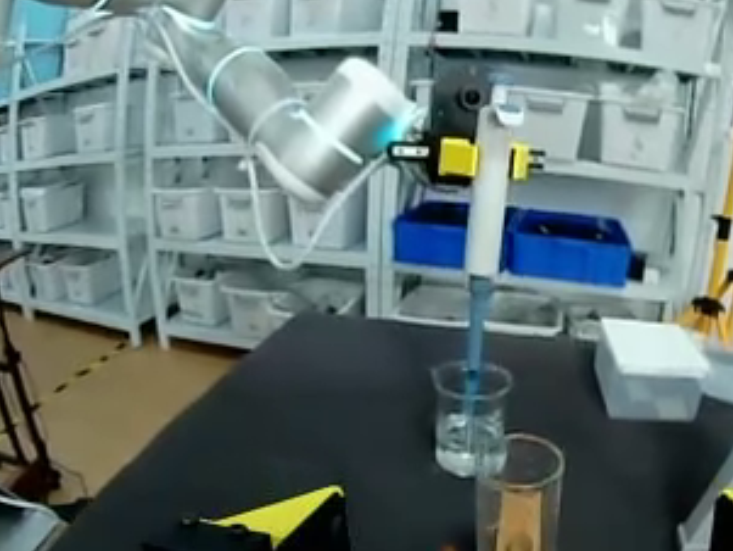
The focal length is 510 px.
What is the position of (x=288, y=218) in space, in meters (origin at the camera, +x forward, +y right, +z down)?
(2.202, -0.343, -0.244)

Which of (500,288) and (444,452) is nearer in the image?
(444,452)

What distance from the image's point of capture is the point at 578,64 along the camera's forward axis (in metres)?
1.850

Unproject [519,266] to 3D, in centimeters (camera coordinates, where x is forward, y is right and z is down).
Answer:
(171.7, 52.6, -3.2)

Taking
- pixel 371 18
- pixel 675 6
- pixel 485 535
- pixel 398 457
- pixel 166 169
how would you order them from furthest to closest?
pixel 166 169 → pixel 371 18 → pixel 675 6 → pixel 398 457 → pixel 485 535

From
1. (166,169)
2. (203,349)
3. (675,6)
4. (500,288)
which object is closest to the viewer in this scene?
(675,6)

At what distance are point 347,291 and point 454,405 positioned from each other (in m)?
1.844

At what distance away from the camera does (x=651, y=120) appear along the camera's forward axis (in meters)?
1.435

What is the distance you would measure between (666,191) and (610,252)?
696mm

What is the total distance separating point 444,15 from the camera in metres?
1.874

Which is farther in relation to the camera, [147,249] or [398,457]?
[147,249]

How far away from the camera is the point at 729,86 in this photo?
1279mm

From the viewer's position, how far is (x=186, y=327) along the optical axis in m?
2.418

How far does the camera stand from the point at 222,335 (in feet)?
7.665

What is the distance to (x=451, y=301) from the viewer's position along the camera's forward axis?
2172 millimetres

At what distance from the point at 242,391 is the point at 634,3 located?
1790 mm

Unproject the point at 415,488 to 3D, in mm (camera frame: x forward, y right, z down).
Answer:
(393, 33, 172)

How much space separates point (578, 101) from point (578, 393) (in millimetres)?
1263

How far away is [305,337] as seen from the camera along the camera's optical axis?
0.694 m

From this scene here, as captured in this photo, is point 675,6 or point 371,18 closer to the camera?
point 675,6

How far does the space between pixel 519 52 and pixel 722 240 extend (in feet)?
3.261

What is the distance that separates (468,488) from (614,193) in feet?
6.705

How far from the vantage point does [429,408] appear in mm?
516
